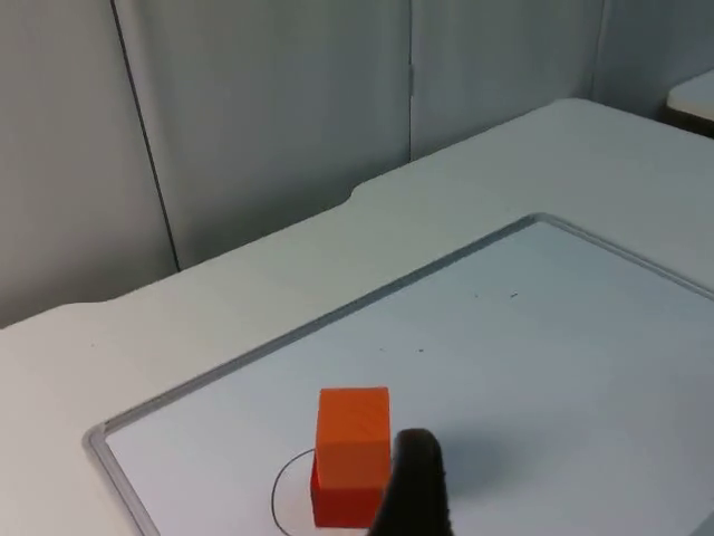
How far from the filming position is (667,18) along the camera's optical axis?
1282 millimetres

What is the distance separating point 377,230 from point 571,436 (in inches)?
15.61

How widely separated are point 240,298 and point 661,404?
0.44 m

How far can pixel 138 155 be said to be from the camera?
794 millimetres

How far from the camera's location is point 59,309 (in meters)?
0.77

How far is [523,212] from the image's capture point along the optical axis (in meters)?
0.89

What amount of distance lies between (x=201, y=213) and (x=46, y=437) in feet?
1.18

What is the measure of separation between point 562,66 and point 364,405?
90.5 cm

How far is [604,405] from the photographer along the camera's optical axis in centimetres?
58.8

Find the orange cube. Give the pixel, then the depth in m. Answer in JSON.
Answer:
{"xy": [353, 434], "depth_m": 0.446}

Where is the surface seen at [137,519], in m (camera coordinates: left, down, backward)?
(0.169, 0.181, -0.524)

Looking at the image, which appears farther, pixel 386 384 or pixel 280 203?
pixel 280 203

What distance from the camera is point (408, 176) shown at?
1000 mm

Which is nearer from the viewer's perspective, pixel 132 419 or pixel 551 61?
pixel 132 419

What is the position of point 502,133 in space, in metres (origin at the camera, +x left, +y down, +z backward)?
(-0.228, -0.237, -1.108)

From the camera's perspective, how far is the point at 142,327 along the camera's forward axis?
73.3 cm

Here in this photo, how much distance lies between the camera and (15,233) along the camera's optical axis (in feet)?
2.47

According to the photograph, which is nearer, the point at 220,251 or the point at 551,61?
the point at 220,251
